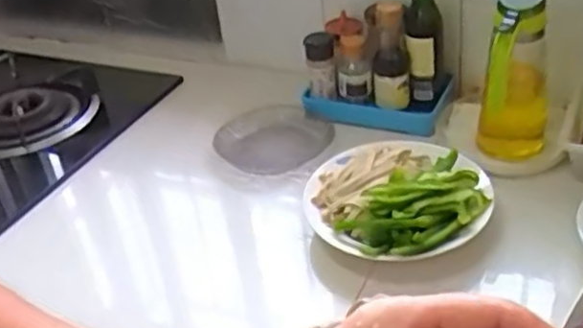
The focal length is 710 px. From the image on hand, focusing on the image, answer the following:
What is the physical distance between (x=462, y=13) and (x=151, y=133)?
1.752 feet

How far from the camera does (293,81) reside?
3.590 ft

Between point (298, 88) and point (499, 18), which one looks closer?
point (499, 18)

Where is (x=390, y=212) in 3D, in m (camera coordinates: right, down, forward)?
(0.098, 0.048, 0.704)

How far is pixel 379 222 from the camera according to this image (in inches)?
27.83

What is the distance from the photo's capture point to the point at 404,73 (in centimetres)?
88.8

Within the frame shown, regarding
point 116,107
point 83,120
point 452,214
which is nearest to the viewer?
point 452,214

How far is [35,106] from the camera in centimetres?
104.0

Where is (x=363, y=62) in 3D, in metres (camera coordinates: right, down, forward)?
(0.094, -0.132, 0.927)

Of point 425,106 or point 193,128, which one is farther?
point 193,128

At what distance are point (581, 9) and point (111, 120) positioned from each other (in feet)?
2.383

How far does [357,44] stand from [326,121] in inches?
4.26

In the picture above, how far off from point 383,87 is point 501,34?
0.199 meters

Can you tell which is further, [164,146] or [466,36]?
[164,146]

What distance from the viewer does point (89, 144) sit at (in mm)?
1177

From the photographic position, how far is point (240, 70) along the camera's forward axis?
1128 millimetres

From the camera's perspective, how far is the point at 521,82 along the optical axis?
2.779 ft

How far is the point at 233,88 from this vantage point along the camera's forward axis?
1129 mm

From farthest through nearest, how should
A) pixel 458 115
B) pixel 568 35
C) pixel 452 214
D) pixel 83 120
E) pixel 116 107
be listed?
pixel 116 107 > pixel 83 120 > pixel 458 115 > pixel 568 35 > pixel 452 214

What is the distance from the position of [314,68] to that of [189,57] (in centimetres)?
29.1

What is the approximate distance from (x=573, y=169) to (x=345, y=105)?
0.298 meters

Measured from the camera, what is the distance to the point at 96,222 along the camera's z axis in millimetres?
1818

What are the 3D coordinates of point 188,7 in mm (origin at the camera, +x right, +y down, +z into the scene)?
(-161, -244, 1120)
